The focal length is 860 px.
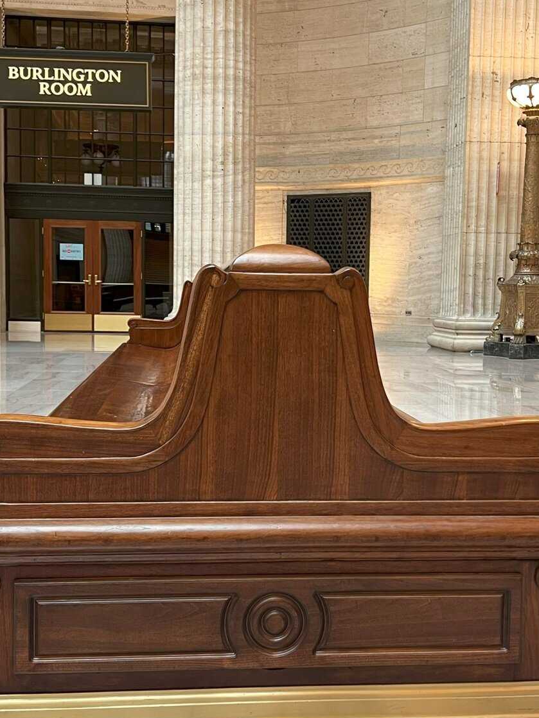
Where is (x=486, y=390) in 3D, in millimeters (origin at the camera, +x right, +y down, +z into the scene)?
(2142, 307, 8446)

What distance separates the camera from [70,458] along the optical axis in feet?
6.58

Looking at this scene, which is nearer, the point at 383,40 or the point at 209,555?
the point at 209,555

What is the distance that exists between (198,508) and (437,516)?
0.58 meters

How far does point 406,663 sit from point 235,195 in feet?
30.1

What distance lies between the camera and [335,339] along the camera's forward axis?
205 centimetres

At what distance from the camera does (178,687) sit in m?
2.09

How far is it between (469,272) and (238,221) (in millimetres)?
4269

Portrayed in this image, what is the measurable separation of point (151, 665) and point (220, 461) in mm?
517

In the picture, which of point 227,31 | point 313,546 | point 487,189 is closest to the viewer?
point 313,546

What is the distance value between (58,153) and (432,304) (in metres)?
8.53

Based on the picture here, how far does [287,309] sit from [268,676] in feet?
2.94

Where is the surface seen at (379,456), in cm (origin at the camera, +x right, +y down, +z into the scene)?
(27, 24, 208)

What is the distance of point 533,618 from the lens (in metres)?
2.13

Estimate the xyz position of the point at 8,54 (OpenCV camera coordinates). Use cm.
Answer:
(-304, -354, 1000)

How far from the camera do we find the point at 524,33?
1297 centimetres

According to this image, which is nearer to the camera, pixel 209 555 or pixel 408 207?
pixel 209 555

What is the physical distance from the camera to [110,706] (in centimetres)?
203

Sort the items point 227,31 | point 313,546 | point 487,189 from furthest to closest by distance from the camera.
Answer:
point 487,189
point 227,31
point 313,546

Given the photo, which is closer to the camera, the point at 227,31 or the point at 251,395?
the point at 251,395

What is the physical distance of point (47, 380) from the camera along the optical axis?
8800 mm

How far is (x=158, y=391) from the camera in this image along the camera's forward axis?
378 centimetres

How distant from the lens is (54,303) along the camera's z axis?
1847 cm
